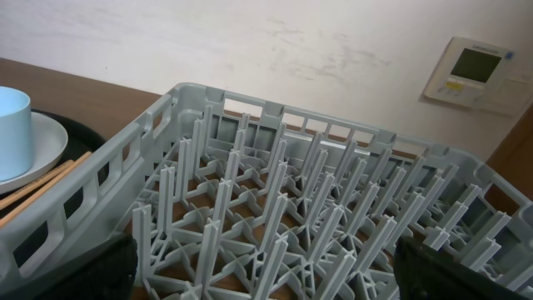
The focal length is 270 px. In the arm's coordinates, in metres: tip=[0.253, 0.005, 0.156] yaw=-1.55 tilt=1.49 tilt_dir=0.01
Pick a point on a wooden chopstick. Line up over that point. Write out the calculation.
Wooden chopstick: at (47, 177)
Spot straight below the gripper: below the image
Offset right in the image ~ -0.225 m
Offset up in the image ~ 0.187 m
Image right, in the arm's axes = (cos(yaw), sin(yaw)) = (cos(-1.55), sin(-1.55)) = (0.021, -1.000)
Image up, in the arm's axes = (-sin(yaw), cos(yaw)) = (1.000, 0.021)
Move = offset right * image right + offset up * image up = -0.225 * (0.021, -1.000) + 0.187 * (1.000, 0.021) = (0.182, 0.229) m
New position = tip + move = (0.253, 0.005) + (0.182, 0.229) = (0.435, 0.234) m
Length of the move = sqrt(0.182**2 + 0.229**2) = 0.293 m
Lined up to begin with (within 0.02 m)? 0.293 >= 0.02, so no
